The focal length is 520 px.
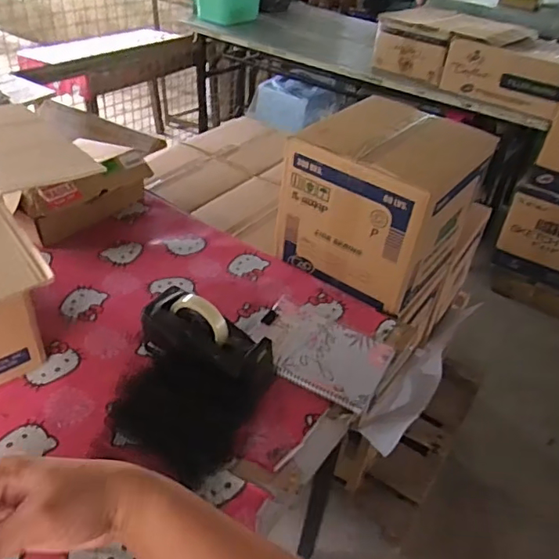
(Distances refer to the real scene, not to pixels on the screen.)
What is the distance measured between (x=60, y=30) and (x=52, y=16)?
5.9cm

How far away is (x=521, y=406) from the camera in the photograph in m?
1.563

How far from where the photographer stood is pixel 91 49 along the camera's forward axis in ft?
7.274

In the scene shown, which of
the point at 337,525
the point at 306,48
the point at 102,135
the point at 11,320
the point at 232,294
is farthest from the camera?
the point at 306,48

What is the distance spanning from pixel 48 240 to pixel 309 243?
503 mm

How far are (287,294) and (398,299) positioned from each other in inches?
7.96

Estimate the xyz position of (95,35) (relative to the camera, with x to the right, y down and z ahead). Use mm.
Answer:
(-786, -1040, 2200)

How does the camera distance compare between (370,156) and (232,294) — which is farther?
(232,294)

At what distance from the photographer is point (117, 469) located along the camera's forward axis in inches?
13.95

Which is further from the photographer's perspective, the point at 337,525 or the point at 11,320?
the point at 337,525

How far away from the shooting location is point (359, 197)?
0.863 m

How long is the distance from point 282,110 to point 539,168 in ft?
3.743

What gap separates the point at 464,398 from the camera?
1.556 meters

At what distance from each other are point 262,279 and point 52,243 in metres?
0.415

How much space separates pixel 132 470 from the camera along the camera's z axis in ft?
1.183

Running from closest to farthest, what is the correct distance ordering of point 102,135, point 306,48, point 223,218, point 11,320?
point 11,320 < point 223,218 < point 102,135 < point 306,48

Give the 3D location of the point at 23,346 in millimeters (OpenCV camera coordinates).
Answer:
(-365, 95, 734)

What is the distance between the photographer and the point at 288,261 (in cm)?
103.1

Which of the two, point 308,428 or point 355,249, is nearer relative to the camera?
point 308,428

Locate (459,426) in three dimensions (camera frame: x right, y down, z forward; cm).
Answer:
(53.4, 43.6, 153.3)

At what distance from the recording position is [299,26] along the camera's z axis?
2.467m

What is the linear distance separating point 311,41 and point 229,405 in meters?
2.196

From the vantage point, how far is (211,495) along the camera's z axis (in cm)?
65.7
